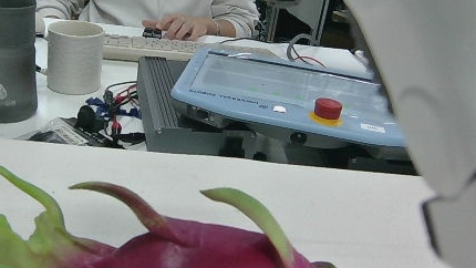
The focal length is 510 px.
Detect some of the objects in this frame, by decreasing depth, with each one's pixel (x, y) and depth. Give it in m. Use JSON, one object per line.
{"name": "white keyboard", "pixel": [115, 47], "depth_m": 0.933}
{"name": "white mug", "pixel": [74, 47], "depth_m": 0.744}

